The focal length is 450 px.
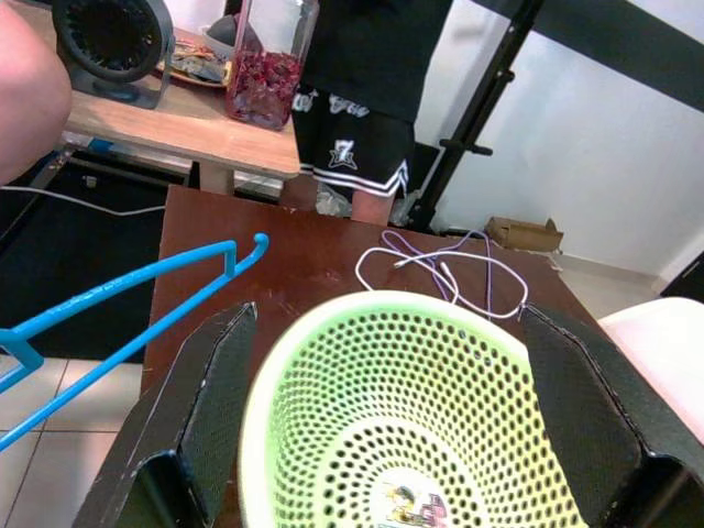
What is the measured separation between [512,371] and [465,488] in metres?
0.11

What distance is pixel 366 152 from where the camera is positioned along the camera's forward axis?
3.151ft

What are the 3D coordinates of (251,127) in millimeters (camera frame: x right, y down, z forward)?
(-189, -242, 839)

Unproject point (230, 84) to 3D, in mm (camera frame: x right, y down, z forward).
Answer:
(-221, -313, 812)

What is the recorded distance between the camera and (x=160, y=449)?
6.4 cm

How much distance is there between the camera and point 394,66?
916 mm

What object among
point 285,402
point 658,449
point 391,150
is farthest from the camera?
point 391,150

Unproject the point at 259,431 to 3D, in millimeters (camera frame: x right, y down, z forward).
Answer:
(-55, 105, 265)

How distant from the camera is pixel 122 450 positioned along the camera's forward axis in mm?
66

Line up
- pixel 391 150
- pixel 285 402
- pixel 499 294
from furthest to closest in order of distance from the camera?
pixel 391 150 > pixel 499 294 > pixel 285 402

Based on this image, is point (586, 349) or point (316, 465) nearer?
point (586, 349)

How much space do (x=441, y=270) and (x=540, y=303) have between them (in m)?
0.18

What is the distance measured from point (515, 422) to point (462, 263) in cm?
37.2

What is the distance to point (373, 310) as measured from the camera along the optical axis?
38.0 cm

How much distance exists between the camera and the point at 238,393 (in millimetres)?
91

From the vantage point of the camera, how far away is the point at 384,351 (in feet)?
1.30

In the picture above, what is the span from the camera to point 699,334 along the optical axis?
740 mm

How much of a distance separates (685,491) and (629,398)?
0.01 m

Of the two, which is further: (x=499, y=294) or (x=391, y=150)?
(x=391, y=150)

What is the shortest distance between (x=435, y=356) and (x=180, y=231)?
342mm

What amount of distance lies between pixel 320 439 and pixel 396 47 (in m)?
0.80

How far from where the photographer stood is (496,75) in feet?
5.34

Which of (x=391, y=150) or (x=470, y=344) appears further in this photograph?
(x=391, y=150)
